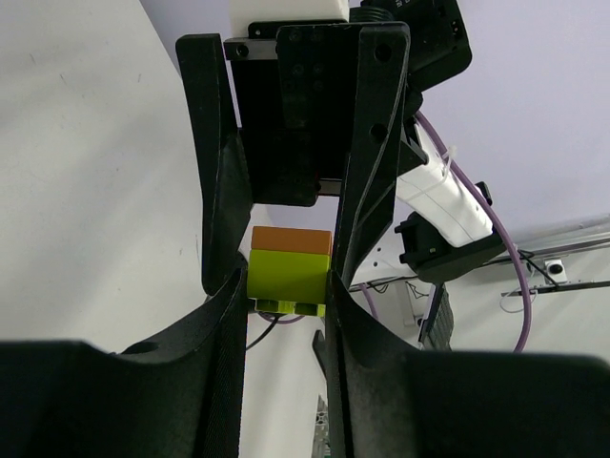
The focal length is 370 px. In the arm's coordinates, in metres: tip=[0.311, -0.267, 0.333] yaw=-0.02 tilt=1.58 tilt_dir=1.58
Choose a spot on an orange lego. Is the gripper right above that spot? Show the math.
Orange lego: pixel (291, 239)
Where the gripper would land: (288, 275)
Gap right in the image ≈ -0.012 m
Gap up in the image ≈ 0.008 m
Image right, in the arm's axes = (cos(yaw), sin(yaw)) = (cos(-0.02), sin(-0.02)) = (1.000, -0.020)
Image up, in the arm's axes = (-sin(yaw), cos(yaw)) = (0.020, 1.000)
Move = gap right * image right + gap up * image up = -0.012 * (1.000, -0.020) + 0.008 * (0.020, 1.000) = (-0.012, 0.008) m
Goal = tip + move = (0.311, -0.267) + (-0.012, 0.008) = (0.299, -0.259) m
Distance to move = sqrt((-0.012)^2 + 0.008^2) = 0.014 m
Lined up (within 0.02 m)? 0.014 < 0.02, so yes
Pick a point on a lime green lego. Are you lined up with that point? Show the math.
Lime green lego: pixel (289, 277)
Where the gripper would land: (288, 275)
Gap right in the image ≈ -0.007 m
Gap up in the image ≈ -0.006 m
Image right, in the arm's axes = (cos(yaw), sin(yaw)) = (cos(-0.02), sin(-0.02)) = (1.000, -0.020)
Image up, in the arm's axes = (-sin(yaw), cos(yaw)) = (0.020, 1.000)
Move = gap right * image right + gap up * image up = -0.007 * (1.000, -0.020) + (-0.006) * (0.020, 1.000) = (-0.007, -0.006) m
Goal = tip + move = (0.311, -0.267) + (-0.007, -0.006) = (0.304, -0.273) m
Distance to move = sqrt((-0.007)^2 + (-0.006)^2) = 0.009 m
Lined up (within 0.02 m)? 0.009 < 0.02, so yes
